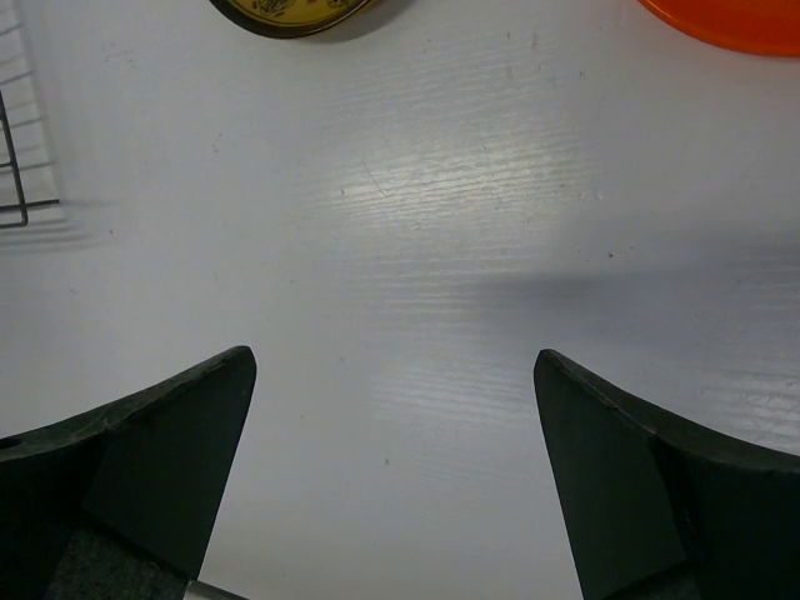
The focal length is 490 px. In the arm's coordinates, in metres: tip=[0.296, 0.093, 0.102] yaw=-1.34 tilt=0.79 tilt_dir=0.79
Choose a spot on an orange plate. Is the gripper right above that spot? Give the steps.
Orange plate: at (745, 25)
Spot straight below the gripper: (489, 301)
Gap right in the image ~ 0.084 m
Gap up in the image ~ 0.101 m
Image right, in the arm's axes = (cos(yaw), sin(yaw)) = (cos(-1.34), sin(-1.34)) = (0.229, -0.973)
Image up, in the arm's axes = (-sin(yaw), cos(yaw)) = (0.973, 0.229)
Move = gap right * image right + gap up * image up = 0.084 * (0.229, -0.973) + 0.101 * (0.973, 0.229) = (0.118, -0.059) m
Goal = tip + move = (0.296, 0.093) + (0.118, -0.059) = (0.414, 0.034) m
Distance to move = sqrt(0.118**2 + (-0.059)**2) = 0.132 m
Lined up (within 0.02 m)? 0.132 >= 0.02, so no
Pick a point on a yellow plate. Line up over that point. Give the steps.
Yellow plate: at (281, 19)
Spot straight below the gripper: (489, 301)
Gap right in the image ~ -0.102 m
Gap up in the image ~ 0.129 m
Image right, in the arm's axes = (cos(yaw), sin(yaw)) = (cos(-1.34), sin(-1.34)) = (0.229, -0.973)
Image up, in the arm's axes = (-sin(yaw), cos(yaw)) = (0.973, 0.229)
Move = gap right * image right + gap up * image up = -0.102 * (0.229, -0.973) + 0.129 * (0.973, 0.229) = (0.102, 0.129) m
Goal = tip + move = (0.296, 0.093) + (0.102, 0.129) = (0.398, 0.222) m
Distance to move = sqrt(0.102**2 + 0.129**2) = 0.164 m
Lined up already (within 0.02 m)? 0.164 >= 0.02, so no
